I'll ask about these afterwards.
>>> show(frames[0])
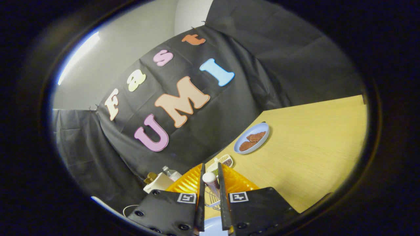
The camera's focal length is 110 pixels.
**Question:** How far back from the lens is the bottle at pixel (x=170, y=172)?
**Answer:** Measured from the camera, the bottle at pixel (x=170, y=172) is 43.3 centimetres away.

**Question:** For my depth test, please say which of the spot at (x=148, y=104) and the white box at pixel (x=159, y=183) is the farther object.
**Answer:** In this photo, of the spot at (x=148, y=104) and the white box at pixel (x=159, y=183), the more distant one is the spot at (x=148, y=104).

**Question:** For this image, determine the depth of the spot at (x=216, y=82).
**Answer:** The image puts the spot at (x=216, y=82) at a depth of 79.1 centimetres.

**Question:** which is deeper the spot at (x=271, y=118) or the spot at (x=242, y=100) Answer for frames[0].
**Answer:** When the spot at (x=271, y=118) and the spot at (x=242, y=100) are compared by camera distance, the farther is the spot at (x=242, y=100).

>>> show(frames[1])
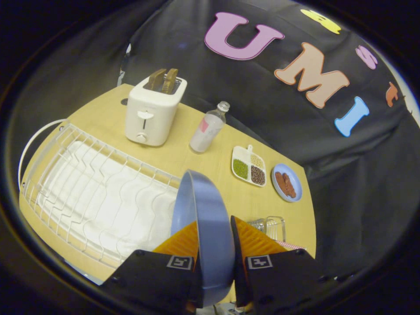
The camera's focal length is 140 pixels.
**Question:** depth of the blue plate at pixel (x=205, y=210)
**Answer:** Seen from the camera, the blue plate at pixel (x=205, y=210) lies at a depth of 9.8 centimetres.

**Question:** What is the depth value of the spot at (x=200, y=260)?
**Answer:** From the viewpoint of this photo, the spot at (x=200, y=260) is 6.4 centimetres away.

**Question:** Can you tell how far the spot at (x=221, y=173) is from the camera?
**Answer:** The distance from the camera to the spot at (x=221, y=173) is 43.7 centimetres.

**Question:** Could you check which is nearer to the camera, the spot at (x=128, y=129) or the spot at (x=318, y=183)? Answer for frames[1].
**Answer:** The spot at (x=128, y=129) and the spot at (x=318, y=183) differ in depth, and the closer of them is the spot at (x=128, y=129).

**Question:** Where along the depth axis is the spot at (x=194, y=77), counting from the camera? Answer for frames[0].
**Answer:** Seen from the camera, the spot at (x=194, y=77) lies at a depth of 80.7 centimetres.

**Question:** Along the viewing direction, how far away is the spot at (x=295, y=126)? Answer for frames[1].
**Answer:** The z-distance from the camera to the spot at (x=295, y=126) is 68.4 centimetres.

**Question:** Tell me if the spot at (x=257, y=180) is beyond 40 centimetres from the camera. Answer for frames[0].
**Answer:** Nope

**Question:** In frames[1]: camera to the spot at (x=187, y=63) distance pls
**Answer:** In camera coordinates, the spot at (x=187, y=63) has a depth of 55.3 centimetres.

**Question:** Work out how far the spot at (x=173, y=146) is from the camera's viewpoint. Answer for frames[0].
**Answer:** From where the picture was taken, the spot at (x=173, y=146) is about 83.1 centimetres away.

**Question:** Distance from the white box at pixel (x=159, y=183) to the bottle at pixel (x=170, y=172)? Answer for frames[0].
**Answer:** A string stretched from the bottle at pixel (x=170, y=172) to the white box at pixel (x=159, y=183) would measure 11.8 centimetres.

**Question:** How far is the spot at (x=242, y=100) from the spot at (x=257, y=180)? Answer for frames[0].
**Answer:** The Euclidean distance from the spot at (x=242, y=100) to the spot at (x=257, y=180) measures 64.9 centimetres.

